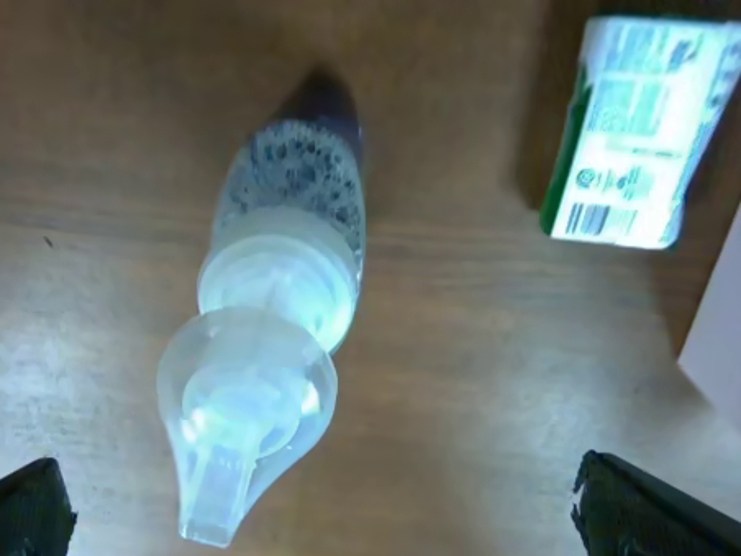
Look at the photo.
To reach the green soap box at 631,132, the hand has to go right.
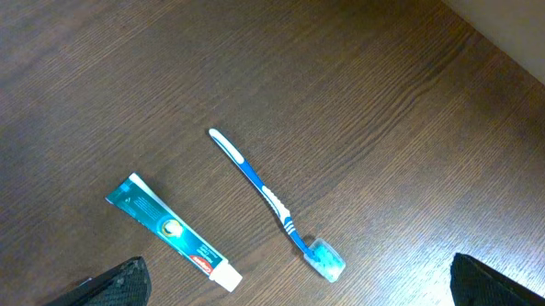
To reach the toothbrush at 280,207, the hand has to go left.
